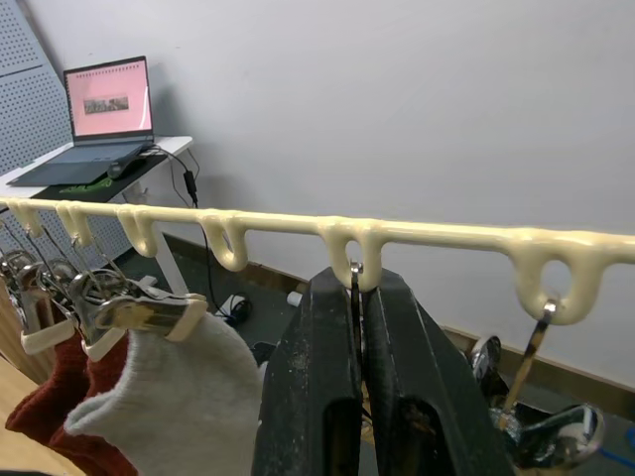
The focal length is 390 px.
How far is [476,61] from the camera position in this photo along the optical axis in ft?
2.234

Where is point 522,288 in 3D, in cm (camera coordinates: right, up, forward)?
(4.1, -1.1, 7.6)

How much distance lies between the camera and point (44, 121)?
52.31 inches

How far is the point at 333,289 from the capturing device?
0.082 meters

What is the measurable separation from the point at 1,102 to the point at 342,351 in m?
1.611

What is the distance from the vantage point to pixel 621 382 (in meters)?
0.866

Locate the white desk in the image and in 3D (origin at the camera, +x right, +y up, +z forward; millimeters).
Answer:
(175, 145), at (-381, 240, 1033)

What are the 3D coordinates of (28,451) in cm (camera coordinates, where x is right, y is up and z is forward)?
(-25.9, -19.4, 34.3)

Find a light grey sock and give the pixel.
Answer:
(163, 392)

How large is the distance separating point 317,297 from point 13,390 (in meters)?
0.495

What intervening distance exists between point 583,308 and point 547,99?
2.365 feet

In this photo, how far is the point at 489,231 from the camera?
7.4cm

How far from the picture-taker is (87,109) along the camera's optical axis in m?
1.137

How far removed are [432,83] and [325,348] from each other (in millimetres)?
773

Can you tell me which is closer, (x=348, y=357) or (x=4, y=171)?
(x=348, y=357)

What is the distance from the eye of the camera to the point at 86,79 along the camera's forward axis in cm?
112.2

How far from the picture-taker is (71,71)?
114.4 centimetres

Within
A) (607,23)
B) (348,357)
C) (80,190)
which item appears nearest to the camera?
(348,357)

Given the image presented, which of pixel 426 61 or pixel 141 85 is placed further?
pixel 141 85
